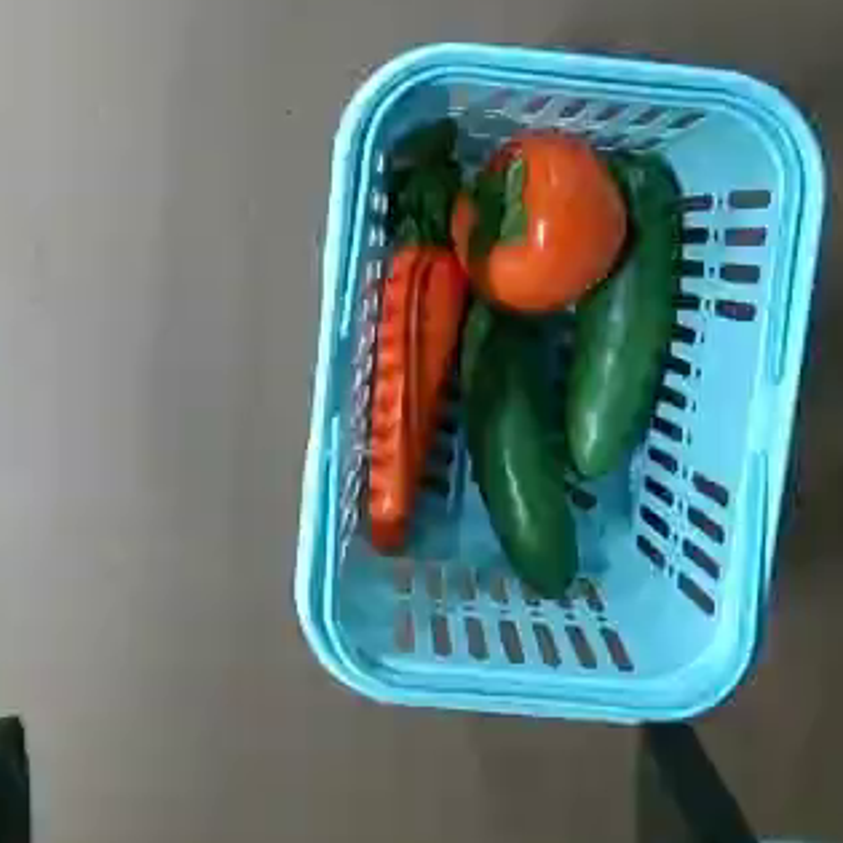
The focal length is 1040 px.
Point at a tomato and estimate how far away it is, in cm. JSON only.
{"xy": [541, 223], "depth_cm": 48.4}
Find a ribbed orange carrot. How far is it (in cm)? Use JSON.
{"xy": [400, 394], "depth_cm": 53.8}
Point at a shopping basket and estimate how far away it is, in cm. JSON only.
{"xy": [753, 499], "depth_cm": 44.3}
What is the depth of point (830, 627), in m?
0.600
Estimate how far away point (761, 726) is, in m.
0.607
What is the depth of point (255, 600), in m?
0.591
